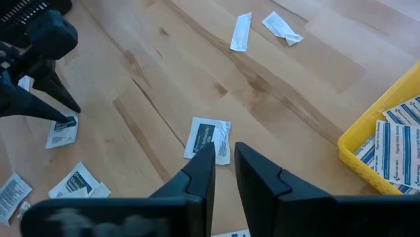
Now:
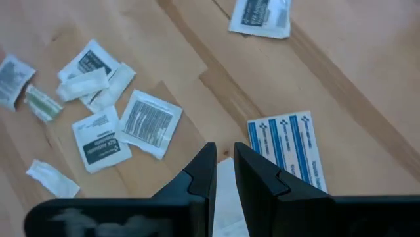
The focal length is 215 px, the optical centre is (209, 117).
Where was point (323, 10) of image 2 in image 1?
[254, 141]
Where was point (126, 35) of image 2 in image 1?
[106, 158]
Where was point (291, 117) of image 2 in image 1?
[232, 235]
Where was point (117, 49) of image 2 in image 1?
[98, 171]
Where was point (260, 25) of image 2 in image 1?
hidden
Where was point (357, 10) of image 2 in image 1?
[279, 142]
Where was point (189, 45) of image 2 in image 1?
[154, 168]
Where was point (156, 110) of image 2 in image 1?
hidden
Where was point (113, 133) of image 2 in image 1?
out of view
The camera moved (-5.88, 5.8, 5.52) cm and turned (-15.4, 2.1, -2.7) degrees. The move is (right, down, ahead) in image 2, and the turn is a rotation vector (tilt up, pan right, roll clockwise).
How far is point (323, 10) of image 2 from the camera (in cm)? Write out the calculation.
In image 1: (254, 141)
Lens distortion: small
With the camera's turn undone = (254, 141) rotated by (15.4, -2.1, 2.7) degrees = (246, 85)
Shift in x = 246 - 323 = -77 px
Pixels from centre = 246 - 209 = 37 px
Depth = (focal length × move right - pixels from centre × move ahead) / shift = (215 × (-5.88) - 37 × 5.52) / (-77) = (-1264.2 - 204.24) / (-77) = -1468.44 / (-77) = 19.1 cm
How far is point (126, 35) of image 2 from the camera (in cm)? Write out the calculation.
In image 1: (106, 158)
Lens distortion: small
With the camera's turn undone = (106, 158) rotated by (15.4, -2.1, 2.7) degrees = (97, 95)
Shift in y = 95 - 35 = 60 px
Pixels from centre = 95 - 117 = -22 px
Depth = (focal length × move down - pixels from centre × move ahead) / shift = (215 × 5.8 - (-22) × 5.52) / 60 = (1247 - (-121.44)) / 60 = 1368.44 / 60 = 22.8 cm
